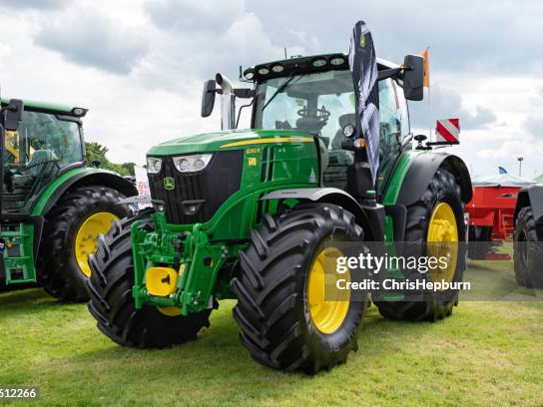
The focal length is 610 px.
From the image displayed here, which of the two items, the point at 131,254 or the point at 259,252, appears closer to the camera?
the point at 259,252

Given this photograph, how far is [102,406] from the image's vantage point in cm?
378

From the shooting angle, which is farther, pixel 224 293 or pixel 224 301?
pixel 224 301

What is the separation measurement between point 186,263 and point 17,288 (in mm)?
4796

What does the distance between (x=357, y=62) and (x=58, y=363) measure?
3.45 m

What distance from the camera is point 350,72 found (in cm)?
544

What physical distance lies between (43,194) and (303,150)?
13.2 ft

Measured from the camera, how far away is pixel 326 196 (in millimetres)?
4736

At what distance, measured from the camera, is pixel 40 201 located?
7.45 meters

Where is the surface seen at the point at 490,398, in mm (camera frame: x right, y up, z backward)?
(1386, -1235, -3893)

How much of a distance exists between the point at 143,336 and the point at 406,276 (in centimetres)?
252

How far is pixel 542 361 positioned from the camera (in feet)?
15.4

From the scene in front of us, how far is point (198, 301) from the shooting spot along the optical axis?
428 centimetres

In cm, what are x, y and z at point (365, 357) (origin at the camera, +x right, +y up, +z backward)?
(73, -120, -477)

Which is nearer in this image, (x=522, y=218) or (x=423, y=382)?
(x=423, y=382)

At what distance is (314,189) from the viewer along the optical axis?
180 inches

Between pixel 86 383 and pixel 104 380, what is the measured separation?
4.8 inches

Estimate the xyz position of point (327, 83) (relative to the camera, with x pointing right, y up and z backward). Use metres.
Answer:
(0.53, 1.13, -5.78)

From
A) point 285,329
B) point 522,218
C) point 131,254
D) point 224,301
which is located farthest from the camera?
point 522,218

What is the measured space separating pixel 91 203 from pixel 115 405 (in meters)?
4.32

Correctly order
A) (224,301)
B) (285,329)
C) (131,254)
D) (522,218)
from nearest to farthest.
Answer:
1. (285,329)
2. (131,254)
3. (224,301)
4. (522,218)

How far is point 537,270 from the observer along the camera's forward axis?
7812mm

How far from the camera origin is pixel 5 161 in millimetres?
7388
